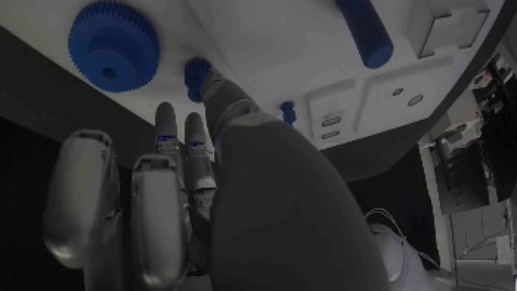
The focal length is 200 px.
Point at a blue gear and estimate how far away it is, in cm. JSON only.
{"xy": [108, 45], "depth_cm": 9.3}
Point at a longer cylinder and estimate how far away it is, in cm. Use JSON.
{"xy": [362, 21], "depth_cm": 7.3}
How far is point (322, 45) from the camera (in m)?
0.12
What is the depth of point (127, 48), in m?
0.10
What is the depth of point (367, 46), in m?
0.07
